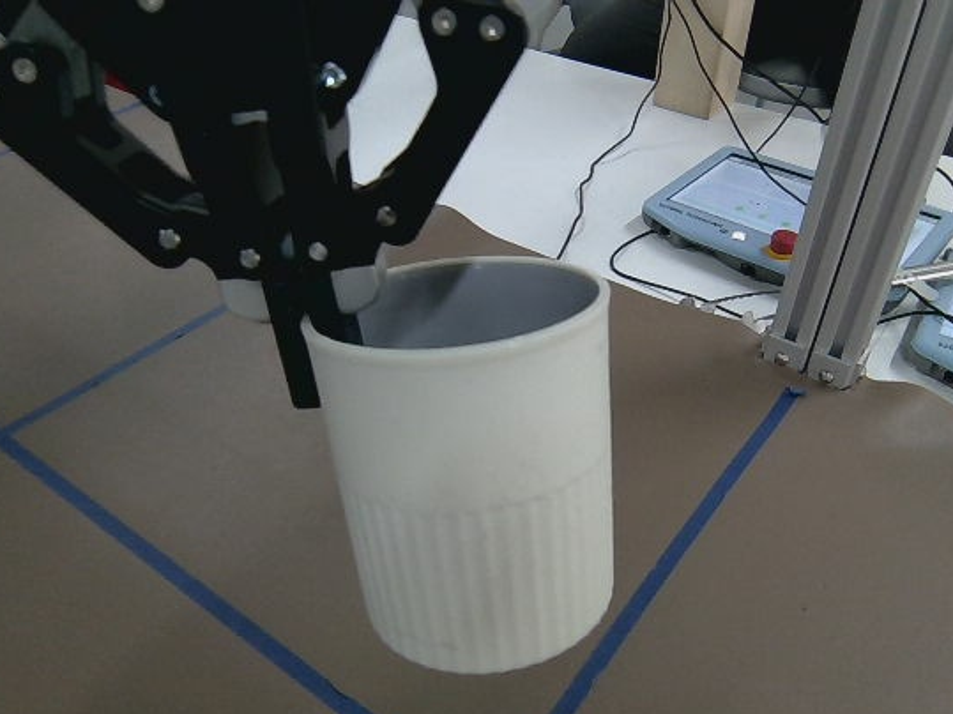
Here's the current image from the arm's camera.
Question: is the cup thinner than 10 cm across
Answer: yes

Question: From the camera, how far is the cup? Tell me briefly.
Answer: Around 20.1 cm.

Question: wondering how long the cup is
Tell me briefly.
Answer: 12.5 cm or so.

